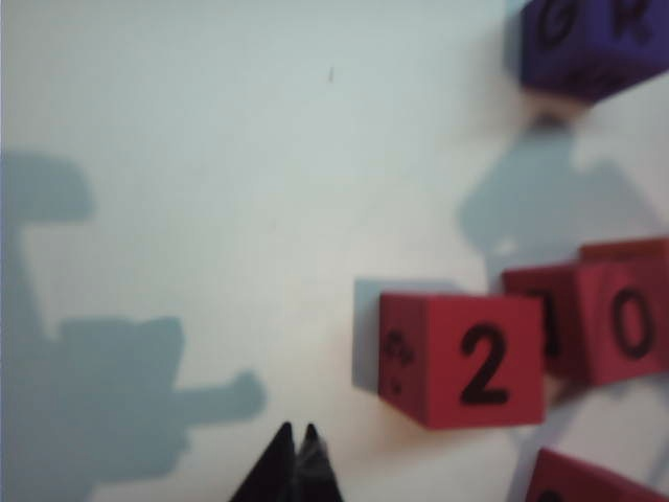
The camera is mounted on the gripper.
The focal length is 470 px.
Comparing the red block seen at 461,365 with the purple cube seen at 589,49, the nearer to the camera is the red block.
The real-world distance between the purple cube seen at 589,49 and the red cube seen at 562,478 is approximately 19.8 centimetres.
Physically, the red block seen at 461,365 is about 6.8 centimetres in length.
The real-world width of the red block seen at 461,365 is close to 4.8 centimetres.
